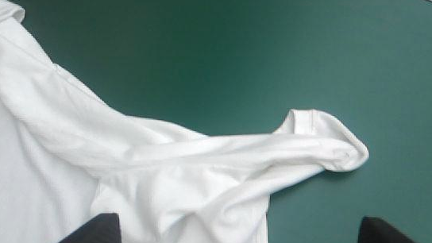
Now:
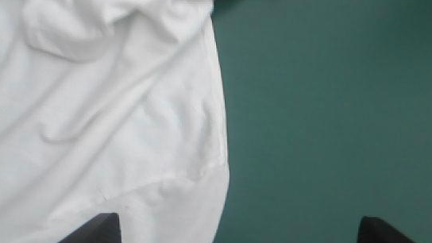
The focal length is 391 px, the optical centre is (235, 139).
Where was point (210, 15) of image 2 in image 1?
[265, 213]
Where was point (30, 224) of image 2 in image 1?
out of view
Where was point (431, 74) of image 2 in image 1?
out of view
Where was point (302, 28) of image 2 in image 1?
hidden
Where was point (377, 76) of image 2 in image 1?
out of view
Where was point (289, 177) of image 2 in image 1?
out of view
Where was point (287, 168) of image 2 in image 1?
out of view
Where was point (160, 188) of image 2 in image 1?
out of view
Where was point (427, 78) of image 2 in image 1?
out of view
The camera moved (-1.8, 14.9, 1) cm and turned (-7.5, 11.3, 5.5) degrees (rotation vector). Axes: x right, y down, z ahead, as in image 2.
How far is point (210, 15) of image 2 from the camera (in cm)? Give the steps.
Same point in image 1: (265, 213)
Lens distortion: small
Without the rotation = (265, 213) rotated by (7.5, -11.3, -5.5) degrees = (192, 162)
Disparity in y = 162 - 15 = 147 px
Pixels from centre = 162 - 139 = 23 px
Depth = (focal length * move down - pixels from centre * move ahead) / disparity = (391 * 14.9 - 23 * 1) / 147 = (5825.9 - 23) / 147 = 5802.9 / 147 = 39.5 cm
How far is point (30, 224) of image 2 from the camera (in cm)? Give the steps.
Same point in image 1: out of view, so can't triangulate
Depth: about 32.3 cm
